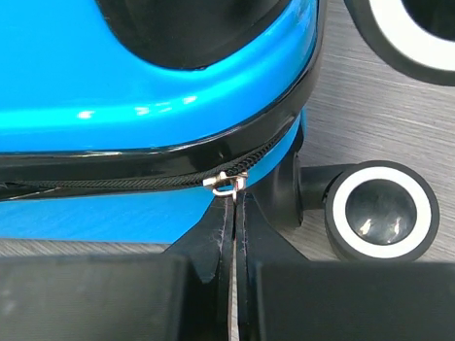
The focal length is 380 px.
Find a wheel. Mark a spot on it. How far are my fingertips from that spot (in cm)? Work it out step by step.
Where the fingertips would meet: at (236, 206), depth ≈ 14.9 cm
Wheel: at (381, 209), depth ≈ 19.2 cm
Ahead = object depth - fingertip depth = 19.2 - 14.9 = 4.3 cm
Right of the fingertips ≈ 7.2 cm
Down from the fingertips ≈ 0.7 cm
Distance = √(ahead² + right² + down²) = √(4.3² + 7.2² + 0.7²) = 8.4 cm
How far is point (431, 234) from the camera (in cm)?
18.0
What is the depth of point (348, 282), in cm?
3.4
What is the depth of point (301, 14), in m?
0.109
